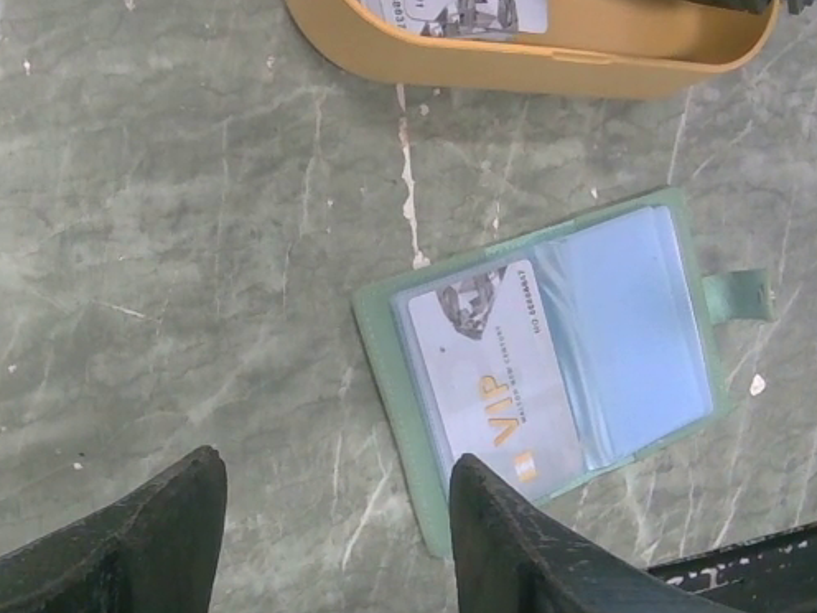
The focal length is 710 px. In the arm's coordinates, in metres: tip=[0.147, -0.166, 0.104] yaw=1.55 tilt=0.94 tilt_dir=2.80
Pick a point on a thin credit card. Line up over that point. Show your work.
Thin credit card: at (481, 328)
Going straight down, the gripper lands at: (231, 429)
Error right in the image ≈ 0.089 m
Error up in the image ≈ 0.036 m
Image right, in the arm's axes = (cos(yaw), sin(yaw)) = (cos(1.55), sin(1.55)) = (0.021, 1.000)
Image up, in the arm's axes = (-sin(yaw), cos(yaw)) = (-1.000, 0.021)
Move = error right × image right + error up × image up = 0.089 × (0.021, 1.000) + 0.036 × (-1.000, 0.021) = (-0.034, 0.090) m
New position = tip + move = (0.147, -0.166) + (-0.034, 0.090) = (0.113, -0.076) m
Distance to move = √((-0.034)² + 0.090²) = 0.096 m
Lined up before moving (within 0.02 m)? 0.096 ≥ 0.02, so no
